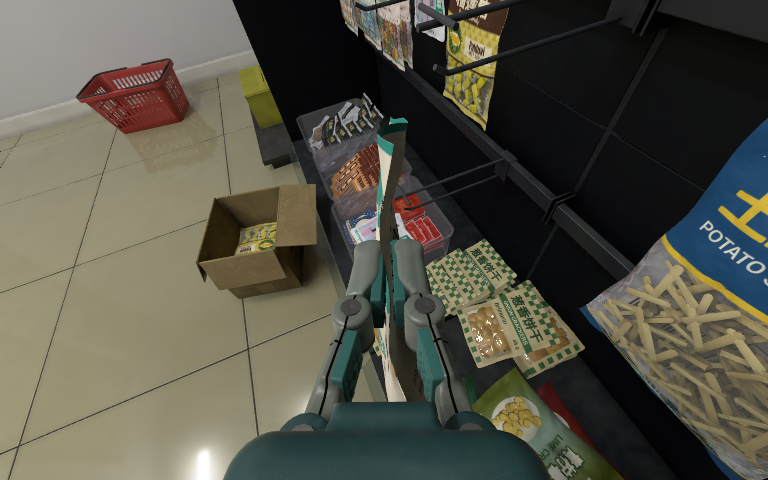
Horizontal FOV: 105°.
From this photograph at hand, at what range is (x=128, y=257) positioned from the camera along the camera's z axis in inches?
44.14

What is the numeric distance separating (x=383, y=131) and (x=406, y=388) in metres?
0.089

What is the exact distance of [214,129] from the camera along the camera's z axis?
5.276 feet

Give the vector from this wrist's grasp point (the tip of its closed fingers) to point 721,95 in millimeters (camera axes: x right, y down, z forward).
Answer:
(314, -148, 160)

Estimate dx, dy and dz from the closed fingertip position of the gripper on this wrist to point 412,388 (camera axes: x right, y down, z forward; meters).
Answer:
(0.009, 0.045, -0.006)

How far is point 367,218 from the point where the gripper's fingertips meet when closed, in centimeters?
73.8

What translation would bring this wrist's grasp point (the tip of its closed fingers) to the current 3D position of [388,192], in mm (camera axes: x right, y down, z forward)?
(-1, -29, -13)

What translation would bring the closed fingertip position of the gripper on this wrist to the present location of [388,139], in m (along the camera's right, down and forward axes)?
(-0.001, -0.045, -0.024)

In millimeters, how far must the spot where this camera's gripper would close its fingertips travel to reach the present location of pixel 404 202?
766

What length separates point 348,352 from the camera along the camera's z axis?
0.268 feet

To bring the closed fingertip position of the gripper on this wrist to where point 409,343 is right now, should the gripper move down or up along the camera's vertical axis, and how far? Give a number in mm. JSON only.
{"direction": "down", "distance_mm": 22}

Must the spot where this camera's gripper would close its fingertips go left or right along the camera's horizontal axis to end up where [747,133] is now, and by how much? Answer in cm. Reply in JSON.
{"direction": "right", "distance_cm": 33.1}

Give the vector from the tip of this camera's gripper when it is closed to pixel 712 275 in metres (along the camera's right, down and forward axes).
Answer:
(0.234, 0.013, 0.094)

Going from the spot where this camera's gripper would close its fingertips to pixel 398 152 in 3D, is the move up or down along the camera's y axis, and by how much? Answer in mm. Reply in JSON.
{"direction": "up", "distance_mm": 43}

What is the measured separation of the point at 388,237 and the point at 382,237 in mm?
12

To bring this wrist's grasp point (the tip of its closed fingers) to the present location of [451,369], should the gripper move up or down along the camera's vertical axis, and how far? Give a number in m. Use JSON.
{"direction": "down", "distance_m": 0.021}

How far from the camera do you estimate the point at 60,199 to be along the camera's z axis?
1390 mm

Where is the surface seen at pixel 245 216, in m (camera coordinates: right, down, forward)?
(-0.468, -0.079, 1.007)

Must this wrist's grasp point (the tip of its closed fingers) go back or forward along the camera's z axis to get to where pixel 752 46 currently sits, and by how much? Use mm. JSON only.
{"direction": "forward", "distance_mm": 131}
